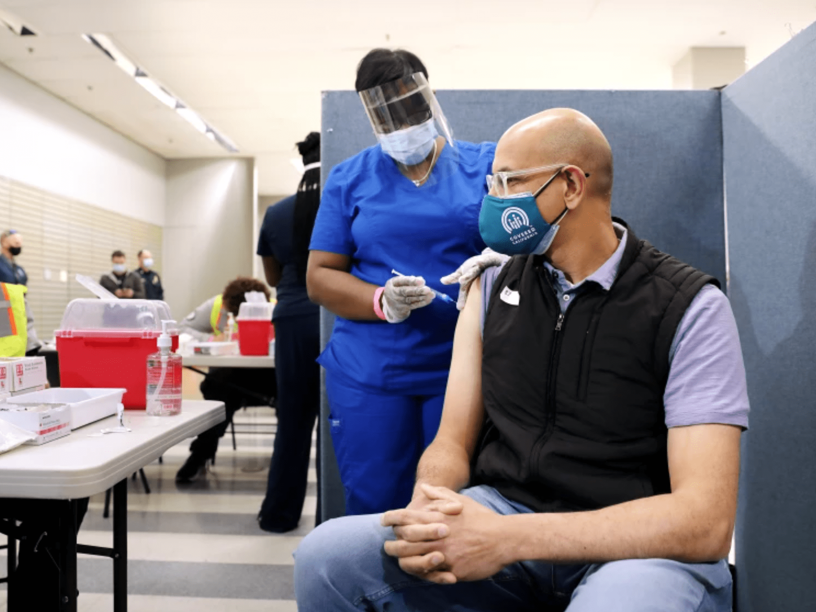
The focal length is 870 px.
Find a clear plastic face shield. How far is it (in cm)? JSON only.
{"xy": [411, 128], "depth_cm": 191.8}
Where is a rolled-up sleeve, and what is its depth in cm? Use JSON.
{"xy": [706, 366], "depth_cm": 139.3}
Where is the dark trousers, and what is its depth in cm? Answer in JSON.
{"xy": [293, 421], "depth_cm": 313.4}
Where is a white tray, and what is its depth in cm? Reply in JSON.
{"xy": [78, 402], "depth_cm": 158.0}
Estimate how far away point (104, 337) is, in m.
1.795
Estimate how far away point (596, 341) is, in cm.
146.1
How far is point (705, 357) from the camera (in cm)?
139.9
